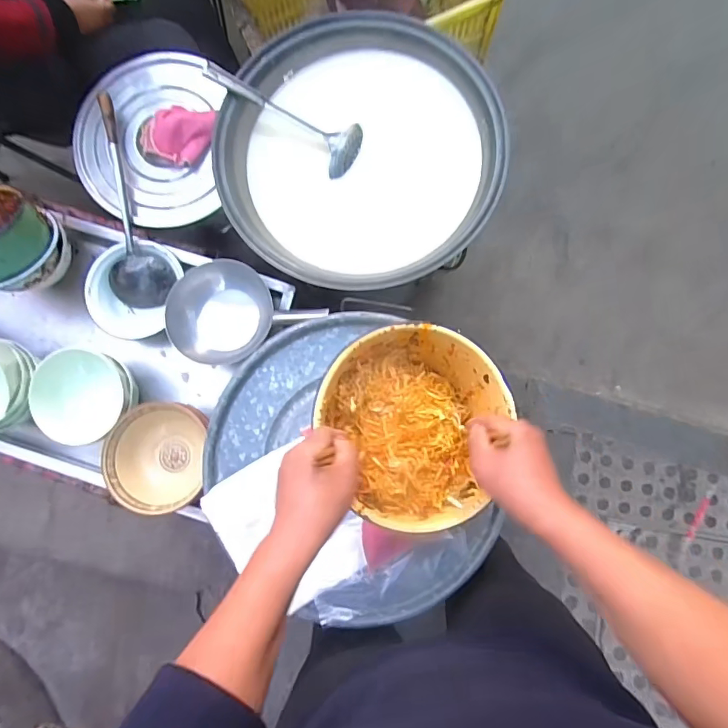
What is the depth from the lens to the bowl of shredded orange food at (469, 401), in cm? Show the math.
Edges: (414, 324), (414, 534)
Actual size across the line of sight: about 26.7 cm
Apparent size = 534 - 324 = 210 px
Focal length: about 470 px
Distance = focal length * actual size / apparent size = 470 * 26.7 / 210 = 59.8 cm
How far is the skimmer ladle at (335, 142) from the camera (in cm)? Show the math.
Edges: (209, 61), (346, 173)
Actual size across the line of sight: about 33.2 cm
Apparent size = sqrt((346 - 209)^2 + (173 - 61)^2) = 177 px
Distance = focal length * actual size / apparent size = 470 * 33.2 / 177 = 88.2 cm
